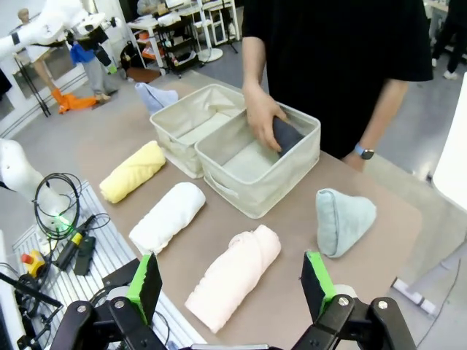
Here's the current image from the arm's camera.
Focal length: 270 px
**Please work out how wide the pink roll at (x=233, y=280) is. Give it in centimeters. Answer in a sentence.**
The true width of the pink roll at (x=233, y=280) is 9.9 centimetres.

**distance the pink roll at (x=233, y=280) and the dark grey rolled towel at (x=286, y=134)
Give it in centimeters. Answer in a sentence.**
A string stretched from the pink roll at (x=233, y=280) to the dark grey rolled towel at (x=286, y=134) would measure 39.5 centimetres.

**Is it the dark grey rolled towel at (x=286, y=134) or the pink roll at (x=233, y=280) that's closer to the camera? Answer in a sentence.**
Out of the dark grey rolled towel at (x=286, y=134) and the pink roll at (x=233, y=280), closest to the camera is the pink roll.

